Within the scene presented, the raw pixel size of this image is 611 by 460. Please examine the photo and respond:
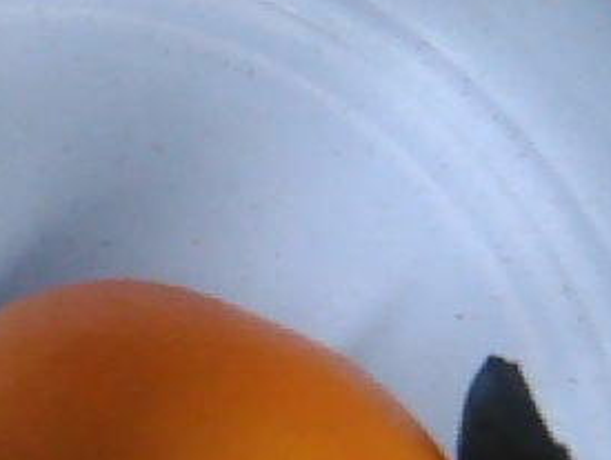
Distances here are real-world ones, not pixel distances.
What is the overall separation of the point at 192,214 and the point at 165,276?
0.01m

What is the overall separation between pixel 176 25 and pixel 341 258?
0.05 metres

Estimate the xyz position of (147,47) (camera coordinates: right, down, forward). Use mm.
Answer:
(-26, -30, 177)

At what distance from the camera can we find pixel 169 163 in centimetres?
17.3

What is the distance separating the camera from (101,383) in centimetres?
9.1

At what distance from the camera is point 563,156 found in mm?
177

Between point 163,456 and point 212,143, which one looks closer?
point 163,456

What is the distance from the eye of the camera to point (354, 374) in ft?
0.36

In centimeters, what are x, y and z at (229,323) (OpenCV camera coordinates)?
(-0.7, 0.9, 10.5)

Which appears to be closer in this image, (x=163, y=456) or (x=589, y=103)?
(x=163, y=456)

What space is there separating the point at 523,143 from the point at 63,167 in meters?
0.07

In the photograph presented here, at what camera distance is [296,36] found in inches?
7.06

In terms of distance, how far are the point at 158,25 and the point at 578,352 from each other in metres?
0.09

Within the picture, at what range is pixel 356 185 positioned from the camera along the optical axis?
0.590 ft

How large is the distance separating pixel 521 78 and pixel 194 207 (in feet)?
0.18

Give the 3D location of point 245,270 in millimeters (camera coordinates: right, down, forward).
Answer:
(-9, 6, 172)

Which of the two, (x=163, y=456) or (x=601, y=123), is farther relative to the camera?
(x=601, y=123)

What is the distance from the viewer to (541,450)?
103 mm

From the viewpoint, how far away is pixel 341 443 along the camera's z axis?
0.09 metres

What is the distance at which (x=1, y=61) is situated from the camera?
6.71 inches
